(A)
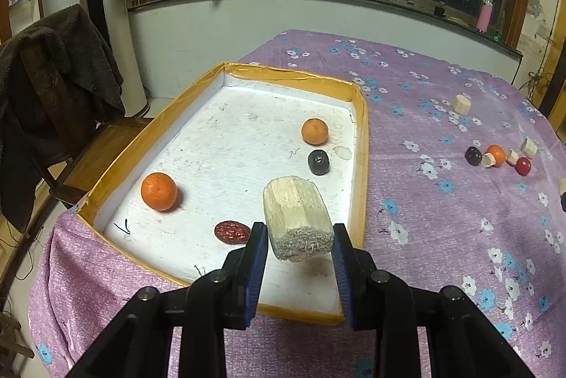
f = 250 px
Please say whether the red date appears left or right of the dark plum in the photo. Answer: left
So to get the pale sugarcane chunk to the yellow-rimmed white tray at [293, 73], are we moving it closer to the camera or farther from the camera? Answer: farther
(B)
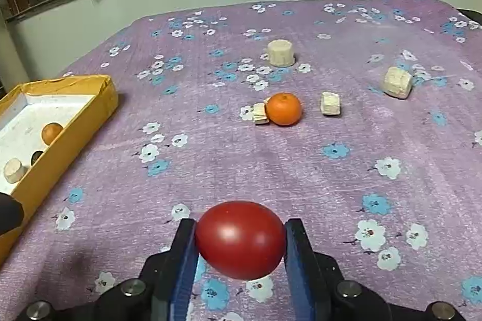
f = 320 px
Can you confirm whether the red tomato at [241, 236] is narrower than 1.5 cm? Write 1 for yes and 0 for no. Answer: 0
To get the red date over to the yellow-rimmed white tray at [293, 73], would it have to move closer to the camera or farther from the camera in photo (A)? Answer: farther
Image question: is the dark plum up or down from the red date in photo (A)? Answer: up
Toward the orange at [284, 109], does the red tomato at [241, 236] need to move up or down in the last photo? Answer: up
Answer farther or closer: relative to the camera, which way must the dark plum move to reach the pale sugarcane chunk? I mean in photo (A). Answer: closer
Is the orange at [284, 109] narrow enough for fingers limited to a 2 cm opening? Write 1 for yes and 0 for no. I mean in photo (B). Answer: 0
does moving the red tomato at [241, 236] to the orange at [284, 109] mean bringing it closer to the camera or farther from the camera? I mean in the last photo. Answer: farther
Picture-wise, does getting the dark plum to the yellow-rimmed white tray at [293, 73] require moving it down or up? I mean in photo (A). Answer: up
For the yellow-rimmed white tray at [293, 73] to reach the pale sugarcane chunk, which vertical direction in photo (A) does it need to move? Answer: down
